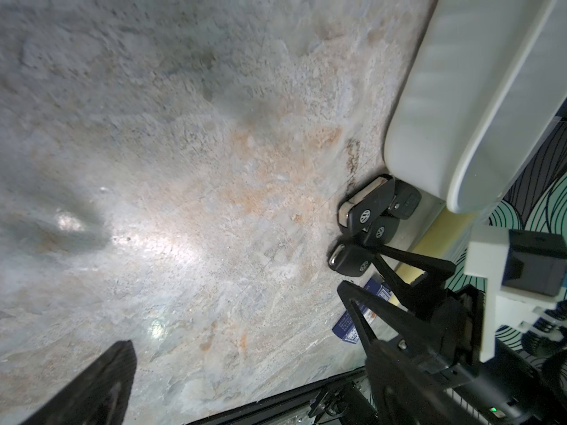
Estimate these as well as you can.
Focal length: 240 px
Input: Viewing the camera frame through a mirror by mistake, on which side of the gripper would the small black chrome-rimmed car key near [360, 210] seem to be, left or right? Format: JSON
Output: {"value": "left"}
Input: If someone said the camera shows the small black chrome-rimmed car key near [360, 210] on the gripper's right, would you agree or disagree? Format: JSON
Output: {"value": "agree"}
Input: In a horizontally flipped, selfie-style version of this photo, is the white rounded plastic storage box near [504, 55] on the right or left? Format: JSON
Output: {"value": "left"}
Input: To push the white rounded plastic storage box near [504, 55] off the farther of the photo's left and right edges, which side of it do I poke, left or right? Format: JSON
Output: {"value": "right"}
